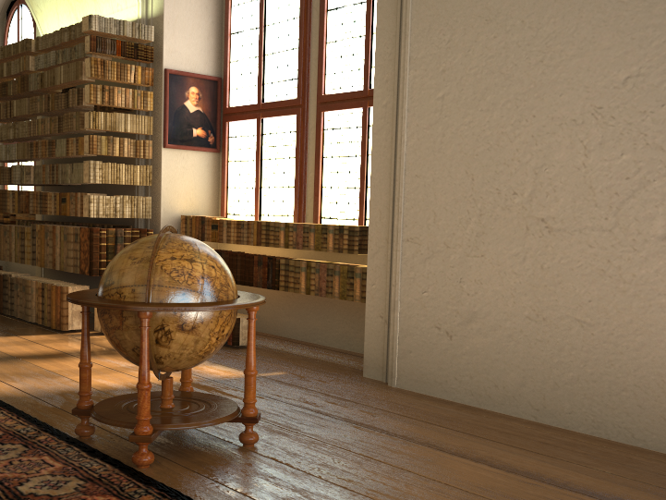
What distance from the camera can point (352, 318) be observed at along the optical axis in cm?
928

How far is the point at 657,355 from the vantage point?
5575mm

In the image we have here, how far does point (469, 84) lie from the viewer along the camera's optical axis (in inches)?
267

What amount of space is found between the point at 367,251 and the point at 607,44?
11.4 ft

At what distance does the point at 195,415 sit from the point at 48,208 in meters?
6.65

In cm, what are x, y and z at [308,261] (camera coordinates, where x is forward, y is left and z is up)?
(900, 26, -12)

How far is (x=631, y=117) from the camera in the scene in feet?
18.8

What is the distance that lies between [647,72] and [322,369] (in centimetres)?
413

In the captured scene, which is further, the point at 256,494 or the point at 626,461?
the point at 626,461

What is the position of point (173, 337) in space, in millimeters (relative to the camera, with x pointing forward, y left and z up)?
(4979, 976, -536)

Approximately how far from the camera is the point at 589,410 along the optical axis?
5952 mm

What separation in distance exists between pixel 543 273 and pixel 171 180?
5904 mm

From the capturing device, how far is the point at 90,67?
9.93 metres

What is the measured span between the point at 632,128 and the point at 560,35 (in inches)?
37.1

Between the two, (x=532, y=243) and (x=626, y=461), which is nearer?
(x=626, y=461)

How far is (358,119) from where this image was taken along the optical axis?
9.16 m

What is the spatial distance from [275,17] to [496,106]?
4.54 meters

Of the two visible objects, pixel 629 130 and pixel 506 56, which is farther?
pixel 506 56

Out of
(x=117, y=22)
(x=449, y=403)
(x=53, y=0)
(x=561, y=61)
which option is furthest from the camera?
(x=53, y=0)

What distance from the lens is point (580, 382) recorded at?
601cm

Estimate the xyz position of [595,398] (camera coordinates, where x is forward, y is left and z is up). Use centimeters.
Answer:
(592, -191, -108)

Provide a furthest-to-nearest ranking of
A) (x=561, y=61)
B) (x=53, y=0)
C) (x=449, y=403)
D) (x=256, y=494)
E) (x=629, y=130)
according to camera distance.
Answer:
1. (x=53, y=0)
2. (x=449, y=403)
3. (x=561, y=61)
4. (x=629, y=130)
5. (x=256, y=494)

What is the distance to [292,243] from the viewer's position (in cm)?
906
